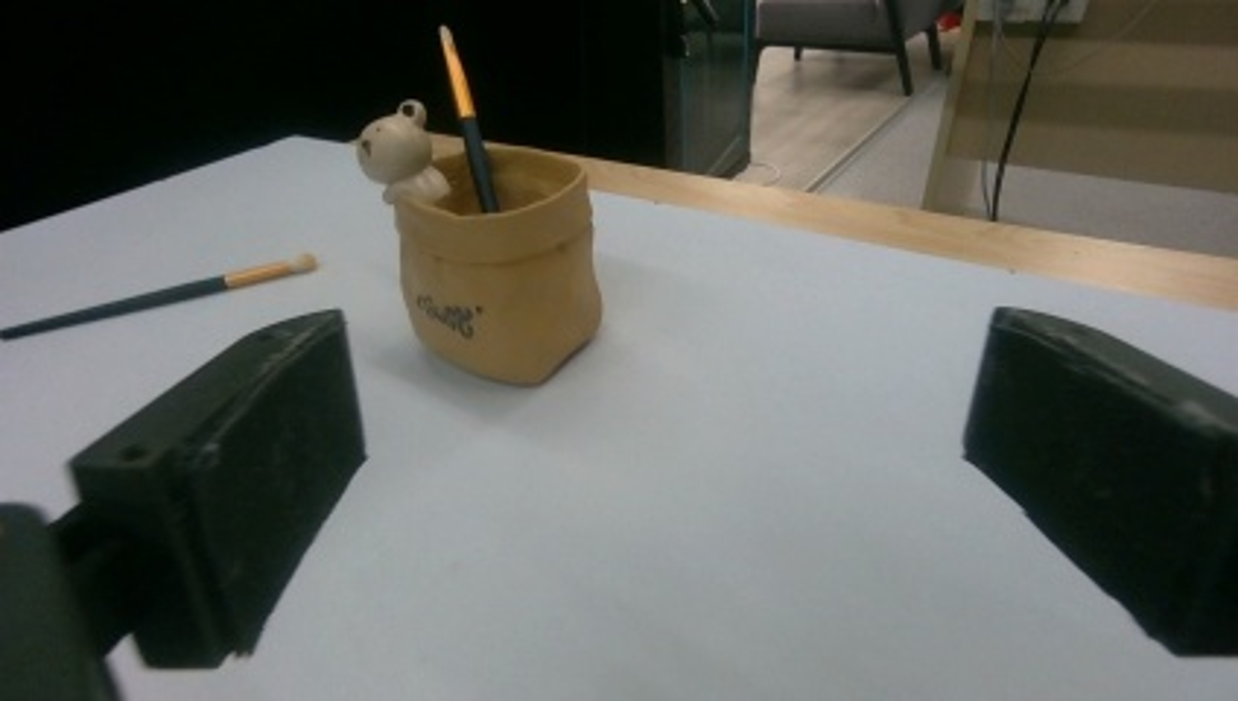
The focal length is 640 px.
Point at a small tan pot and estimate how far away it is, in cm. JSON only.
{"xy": [497, 270], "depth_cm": 23.2}
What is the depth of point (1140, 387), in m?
0.07
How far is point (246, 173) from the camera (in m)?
0.51
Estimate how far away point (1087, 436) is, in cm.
7.3
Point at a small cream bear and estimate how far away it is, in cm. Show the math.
Location: (392, 144)
Edges: (387, 119), (411, 197)
Span in pixels = sqrt((411 - 387)**2 + (197 - 119)**2) = 82 px
Real span ~ 2.8 cm
Depth = focal length * real span / span in pixels = 640 * 2.8 / 82 = 21.9 cm
